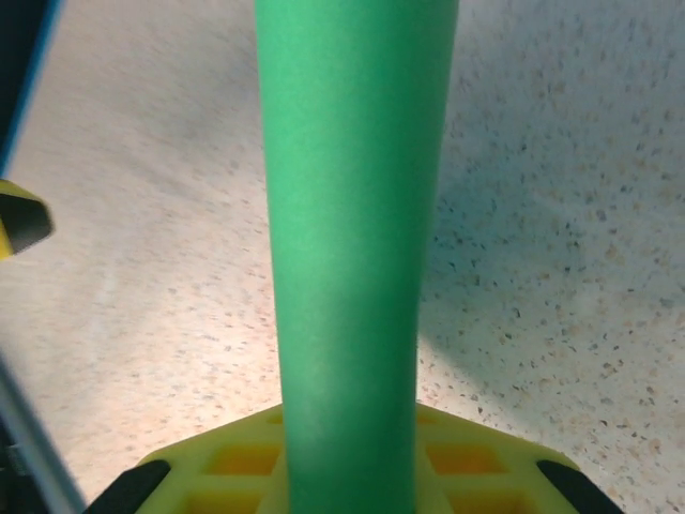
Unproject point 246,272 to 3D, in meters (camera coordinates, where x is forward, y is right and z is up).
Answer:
(0.272, -0.063, -0.007)

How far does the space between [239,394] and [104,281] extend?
0.188 m

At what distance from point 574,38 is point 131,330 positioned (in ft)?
1.137

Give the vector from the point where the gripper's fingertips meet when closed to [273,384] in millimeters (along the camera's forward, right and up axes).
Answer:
(156, -43, -39)

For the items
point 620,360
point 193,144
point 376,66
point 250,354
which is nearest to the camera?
point 376,66

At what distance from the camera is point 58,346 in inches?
15.51

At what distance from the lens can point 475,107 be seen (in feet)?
0.666

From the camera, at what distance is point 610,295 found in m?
0.164

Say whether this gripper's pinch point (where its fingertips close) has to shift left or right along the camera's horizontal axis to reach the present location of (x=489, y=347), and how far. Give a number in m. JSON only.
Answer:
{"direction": "right", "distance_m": 0.063}

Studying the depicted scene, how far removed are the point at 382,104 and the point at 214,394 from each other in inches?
10.51

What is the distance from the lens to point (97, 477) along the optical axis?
0.334m

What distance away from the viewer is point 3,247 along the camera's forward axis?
0.183m

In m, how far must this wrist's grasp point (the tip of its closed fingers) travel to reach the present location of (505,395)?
0.113

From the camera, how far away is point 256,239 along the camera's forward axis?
0.889 ft

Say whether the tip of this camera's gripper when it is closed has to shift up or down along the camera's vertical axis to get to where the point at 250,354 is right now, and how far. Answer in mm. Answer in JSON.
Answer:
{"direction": "down", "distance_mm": 24}

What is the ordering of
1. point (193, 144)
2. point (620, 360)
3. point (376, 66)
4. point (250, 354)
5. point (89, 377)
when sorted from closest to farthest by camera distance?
point (376, 66)
point (620, 360)
point (250, 354)
point (193, 144)
point (89, 377)

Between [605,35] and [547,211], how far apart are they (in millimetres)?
78

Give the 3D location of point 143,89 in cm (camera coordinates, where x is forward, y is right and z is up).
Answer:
(36.9, -17.8, 15.3)

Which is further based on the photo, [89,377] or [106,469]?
[89,377]

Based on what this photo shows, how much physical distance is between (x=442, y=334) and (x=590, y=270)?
68 millimetres

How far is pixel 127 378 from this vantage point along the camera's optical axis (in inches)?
12.90

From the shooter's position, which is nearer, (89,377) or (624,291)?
(624,291)

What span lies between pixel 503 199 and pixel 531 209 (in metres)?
0.013

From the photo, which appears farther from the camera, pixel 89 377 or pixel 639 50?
pixel 89 377

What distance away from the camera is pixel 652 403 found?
15.3 centimetres

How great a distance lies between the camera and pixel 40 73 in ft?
1.646

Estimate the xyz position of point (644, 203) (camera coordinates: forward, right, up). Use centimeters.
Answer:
(16.1, 11.7, 2.2)
